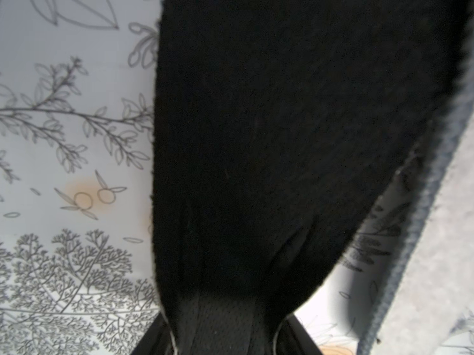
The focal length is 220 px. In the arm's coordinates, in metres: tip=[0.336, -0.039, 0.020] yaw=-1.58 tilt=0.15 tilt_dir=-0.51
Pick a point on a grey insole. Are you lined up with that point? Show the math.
Grey insole: at (459, 198)
Spot straight below the gripper: (221, 301)
Gap right in the picture ≈ 0.078 m
Gap up in the picture ≈ 0.053 m
Picture right, in the arm's axes = (cos(yaw), sin(yaw)) = (cos(-1.58), sin(-1.58)) = (-0.009, -1.000)
Picture up, in the arm's axes = (-sin(yaw), cos(yaw)) = (1.000, -0.009)
Move = gap right × picture right + gap up × picture up = 0.078 × (-0.009, -1.000) + 0.053 × (1.000, -0.009) = (0.052, -0.078) m
Goal = tip + move = (0.336, -0.039) + (0.052, -0.078) = (0.388, -0.117) m
Length of the move = √(0.052² + (-0.078)²) = 0.094 m
Lined up (within 0.02 m)? 0.094 ≥ 0.02, so no
